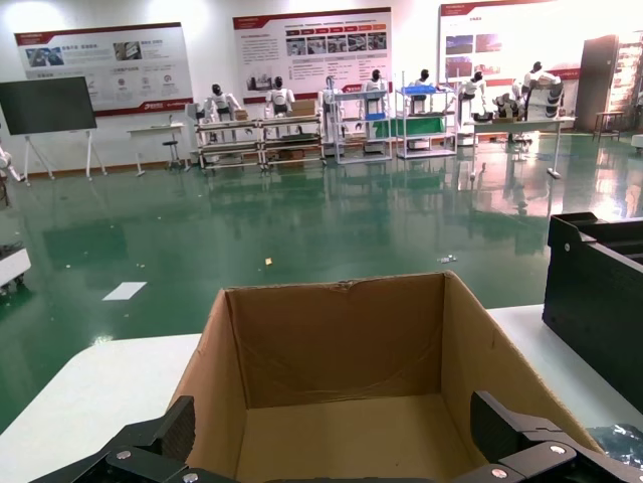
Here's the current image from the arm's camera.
<question>Camera distance of the spot at pixel (491, 189) (m)? Return JSON.</question>
<answer>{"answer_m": 4.36}</answer>
<question>How far off is the spot at pixel (357, 196) from whoever took this picture (m)? Return JSON.</question>
<answer>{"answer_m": 4.56}</answer>
<question>10 meters — is the spot at pixel (449, 58) closer than that to the camera? Return JSON.</question>
<answer>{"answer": true}</answer>
<question>Depth of the spot at pixel (605, 384) from the viewer (m)? Return JSON.</question>
<answer>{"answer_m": 0.46}</answer>
